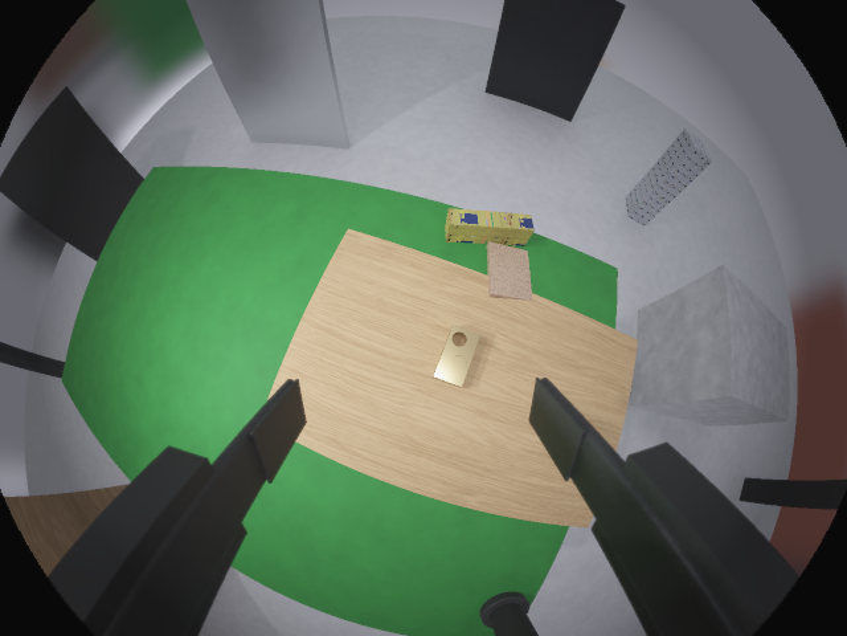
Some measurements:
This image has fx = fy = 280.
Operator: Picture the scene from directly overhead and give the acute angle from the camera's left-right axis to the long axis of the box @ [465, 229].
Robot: 0°
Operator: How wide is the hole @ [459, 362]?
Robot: 0.023 m
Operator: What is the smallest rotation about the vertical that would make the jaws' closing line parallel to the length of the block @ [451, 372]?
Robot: 68°
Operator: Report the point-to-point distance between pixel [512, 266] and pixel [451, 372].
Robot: 0.217 m
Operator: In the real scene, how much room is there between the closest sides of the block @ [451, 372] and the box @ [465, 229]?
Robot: 0.157 m
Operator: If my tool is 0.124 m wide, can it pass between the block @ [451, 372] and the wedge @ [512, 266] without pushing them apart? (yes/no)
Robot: no
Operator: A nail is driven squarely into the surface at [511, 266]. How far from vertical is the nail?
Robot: 12°
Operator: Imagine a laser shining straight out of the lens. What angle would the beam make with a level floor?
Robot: 74°
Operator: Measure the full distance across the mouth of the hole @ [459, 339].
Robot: 0.023 m
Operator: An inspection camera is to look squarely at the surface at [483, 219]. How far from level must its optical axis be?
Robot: 88°
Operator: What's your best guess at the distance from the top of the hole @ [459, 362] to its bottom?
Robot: 0.003 m
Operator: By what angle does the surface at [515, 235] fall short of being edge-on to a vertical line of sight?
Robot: 2°
